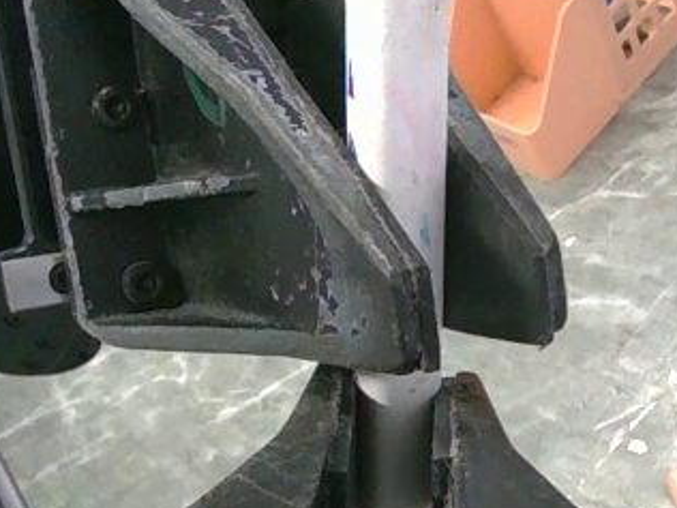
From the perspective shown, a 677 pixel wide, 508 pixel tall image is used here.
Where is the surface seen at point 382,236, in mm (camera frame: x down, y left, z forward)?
(-2, -5, 110)

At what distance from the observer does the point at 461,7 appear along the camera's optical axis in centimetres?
54.2

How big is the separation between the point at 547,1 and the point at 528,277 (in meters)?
0.42

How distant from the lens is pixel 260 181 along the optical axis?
0.435 ft

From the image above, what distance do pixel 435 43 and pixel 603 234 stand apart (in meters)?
0.40

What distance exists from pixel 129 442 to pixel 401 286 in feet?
1.62

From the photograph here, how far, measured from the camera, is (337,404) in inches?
4.92

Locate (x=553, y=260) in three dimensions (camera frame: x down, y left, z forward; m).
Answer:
(0.001, -0.027, 0.113)

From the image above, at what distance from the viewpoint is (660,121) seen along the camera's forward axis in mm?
516

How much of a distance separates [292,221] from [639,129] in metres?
0.44

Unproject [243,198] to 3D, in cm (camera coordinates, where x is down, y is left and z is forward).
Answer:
(-0.8, 1.3, 13.8)

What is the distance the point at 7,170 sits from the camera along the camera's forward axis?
26.7cm

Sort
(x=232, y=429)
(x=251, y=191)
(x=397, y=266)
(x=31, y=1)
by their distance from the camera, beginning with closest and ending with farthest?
(x=397, y=266) → (x=251, y=191) → (x=31, y=1) → (x=232, y=429)

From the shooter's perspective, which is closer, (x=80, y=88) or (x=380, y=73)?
(x=380, y=73)

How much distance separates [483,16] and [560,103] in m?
0.08

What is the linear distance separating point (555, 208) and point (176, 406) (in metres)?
0.25

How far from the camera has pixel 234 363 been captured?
22.35 inches

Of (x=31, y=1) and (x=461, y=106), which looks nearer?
(x=461, y=106)

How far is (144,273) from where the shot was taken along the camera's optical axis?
16.1 cm

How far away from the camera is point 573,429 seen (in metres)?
0.43

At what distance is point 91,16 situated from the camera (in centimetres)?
16.0

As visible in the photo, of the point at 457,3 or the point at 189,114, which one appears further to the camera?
the point at 457,3

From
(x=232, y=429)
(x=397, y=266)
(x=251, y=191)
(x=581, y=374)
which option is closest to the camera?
(x=397, y=266)
